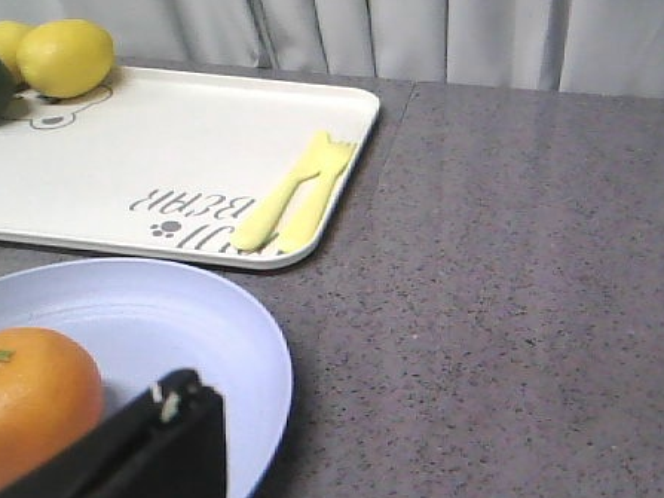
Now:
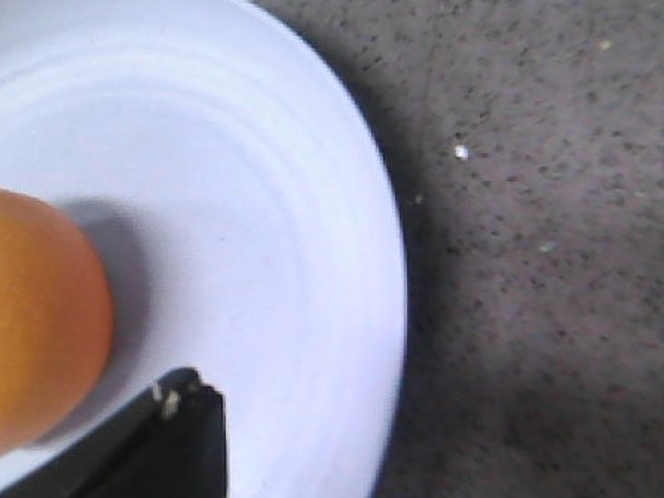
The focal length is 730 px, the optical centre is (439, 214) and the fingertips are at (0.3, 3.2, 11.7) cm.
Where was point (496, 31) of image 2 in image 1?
[358, 325]
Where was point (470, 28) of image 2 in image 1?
[343, 322]
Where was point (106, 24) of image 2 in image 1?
[134, 288]
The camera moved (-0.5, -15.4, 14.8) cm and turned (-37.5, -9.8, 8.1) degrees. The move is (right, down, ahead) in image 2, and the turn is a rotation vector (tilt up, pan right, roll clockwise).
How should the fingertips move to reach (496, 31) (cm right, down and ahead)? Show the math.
In image 1: (358, 325)
Lens distortion: small
Without the rotation = (358, 325) rotated by (37.5, 9.8, -8.1) degrees = (466, -185)
Disparity in y = -185 - 31 = -216 px
Pixels from centre = -185 - 214 = -399 px
Depth = (focal length * move down - pixels from centre * move ahead) / disparity = (730 * (-15.4) - (-399) * 14.8) / (-216) = (-11242 - (-5905.2)) / (-216) = -5336.8 / (-216) = 24.7 cm
Right of the camera = (x - centre x) * depth / focal length = (496 - 439) * 24.7 / 730 = 1.9 cm
Down from the camera = (y - centre y) * depth / focal length = (31 - 214) * 24.7 / 730 = -6.2 cm
Offset = (right, down, depth) - fingertips = (1.9, -6.2, 24.7) - (0.3, 3.2, 11.7) = (1.6, -9.4, 13.0) cm
Between the fingers? no
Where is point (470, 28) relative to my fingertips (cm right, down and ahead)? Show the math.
In image 1: (343, 322)
Lens distortion: small
Without the rotation = (343, 322) rotated by (37.5, 9.8, -8.1) degrees = (449, -185)
Disparity in y = -185 - 28 = -213 px
Pixels from centre = -185 - 214 = -399 px
Depth = (focal length * move down - pixels from centre * move ahead) / disparity = (730 * (-15.4) - (-399) * 14.8) / (-213) = (-11242 - (-5905.2)) / (-213) = -5336.8 / (-213) = 25.1 cm
Right of the camera = (x - centre x) * depth / focal length = (470 - 439) * 25.1 / 730 = 1.1 cm
Down from the camera = (y - centre y) * depth / focal length = (28 - 214) * 25.1 / 730 = -6.4 cm
Offset = (right, down, depth) - fingertips = (1.1, -6.4, 25.1) - (0.3, 3.2, 11.7) = (0.8, -9.6, 13.4) cm
Between the fingers? no
